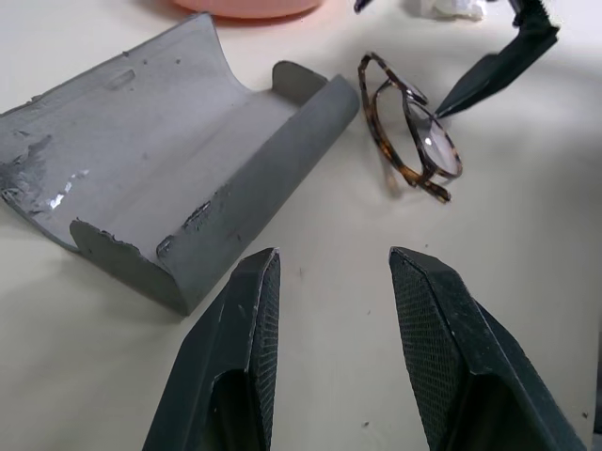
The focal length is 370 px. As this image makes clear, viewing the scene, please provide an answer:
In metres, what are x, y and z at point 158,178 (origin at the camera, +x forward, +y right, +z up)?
(0.187, -0.072, 0.025)

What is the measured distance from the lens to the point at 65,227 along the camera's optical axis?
164 mm

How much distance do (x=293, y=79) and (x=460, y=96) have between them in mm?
95

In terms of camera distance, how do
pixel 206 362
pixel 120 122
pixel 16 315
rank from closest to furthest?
pixel 206 362 < pixel 16 315 < pixel 120 122

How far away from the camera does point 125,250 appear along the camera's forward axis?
126mm

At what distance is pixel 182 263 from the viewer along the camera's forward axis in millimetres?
120

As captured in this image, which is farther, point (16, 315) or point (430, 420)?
point (16, 315)

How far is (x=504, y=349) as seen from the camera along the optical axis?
64 millimetres

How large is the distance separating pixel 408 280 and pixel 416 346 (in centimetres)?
1.5

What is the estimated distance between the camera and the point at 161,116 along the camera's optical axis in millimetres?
201

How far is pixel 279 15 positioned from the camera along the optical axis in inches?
11.88

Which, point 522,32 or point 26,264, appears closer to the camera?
point 26,264

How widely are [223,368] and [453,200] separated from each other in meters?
0.166

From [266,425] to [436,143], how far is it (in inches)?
7.14

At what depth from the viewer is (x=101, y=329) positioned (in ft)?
0.450

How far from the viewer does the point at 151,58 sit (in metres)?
0.191

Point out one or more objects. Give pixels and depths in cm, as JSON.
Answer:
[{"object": "case", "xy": [161, 179], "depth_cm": 18.8}]

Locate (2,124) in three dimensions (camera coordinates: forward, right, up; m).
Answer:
(0.144, -0.118, 0.041)
